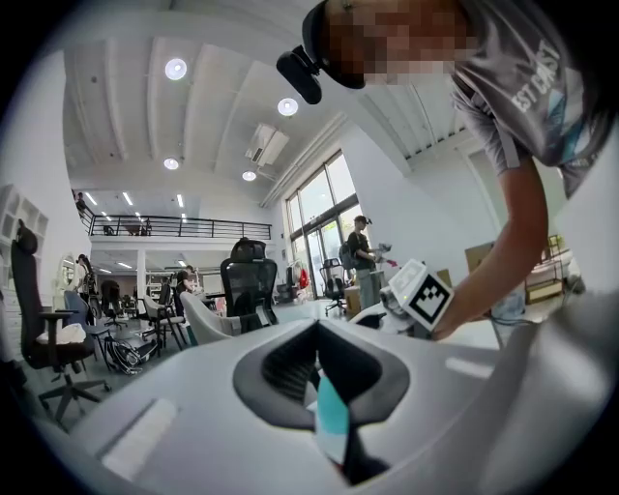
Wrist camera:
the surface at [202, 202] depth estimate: 16.5 ft
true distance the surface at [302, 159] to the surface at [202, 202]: 14.2 ft
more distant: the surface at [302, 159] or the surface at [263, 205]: the surface at [263, 205]
